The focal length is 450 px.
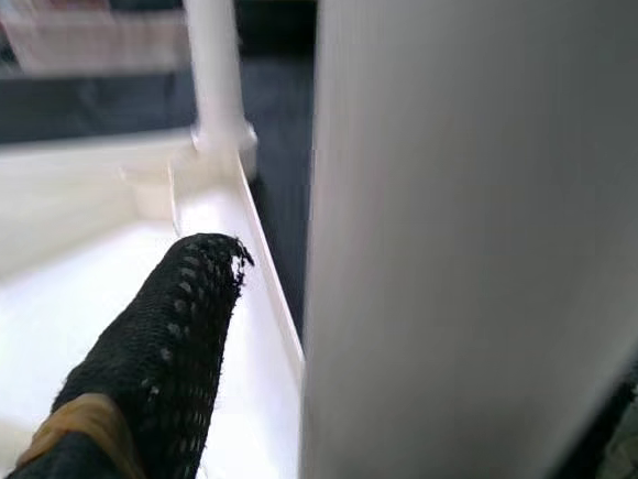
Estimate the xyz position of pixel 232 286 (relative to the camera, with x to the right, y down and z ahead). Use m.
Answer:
(-0.017, 0.009, 0.089)

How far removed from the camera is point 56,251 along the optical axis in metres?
0.287

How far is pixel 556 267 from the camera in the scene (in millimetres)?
58

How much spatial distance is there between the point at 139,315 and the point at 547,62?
64 mm

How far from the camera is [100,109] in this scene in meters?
0.540

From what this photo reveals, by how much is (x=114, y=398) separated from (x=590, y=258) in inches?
2.46

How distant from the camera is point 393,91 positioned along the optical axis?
55 mm

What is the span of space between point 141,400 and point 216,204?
0.902 feet

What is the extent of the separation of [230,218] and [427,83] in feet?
0.876

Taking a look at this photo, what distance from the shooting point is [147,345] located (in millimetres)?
60

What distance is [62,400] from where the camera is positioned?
5.8cm

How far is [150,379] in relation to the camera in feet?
0.186

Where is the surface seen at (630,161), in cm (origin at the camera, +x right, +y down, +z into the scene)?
(3.7, -0.9, 5.3)

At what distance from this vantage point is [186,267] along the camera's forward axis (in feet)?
0.263

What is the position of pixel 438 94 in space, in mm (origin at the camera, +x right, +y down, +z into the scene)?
(14, -17, 51)

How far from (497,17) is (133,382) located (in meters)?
0.060

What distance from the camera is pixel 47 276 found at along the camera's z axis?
0.271 metres
